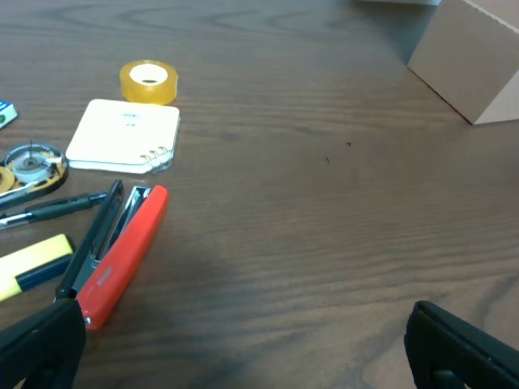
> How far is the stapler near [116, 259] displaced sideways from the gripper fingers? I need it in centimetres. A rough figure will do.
left 7
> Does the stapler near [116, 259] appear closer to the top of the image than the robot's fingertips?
yes
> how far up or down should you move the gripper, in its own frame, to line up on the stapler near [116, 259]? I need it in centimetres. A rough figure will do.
down 5
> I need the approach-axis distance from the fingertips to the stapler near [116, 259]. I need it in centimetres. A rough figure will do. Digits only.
10
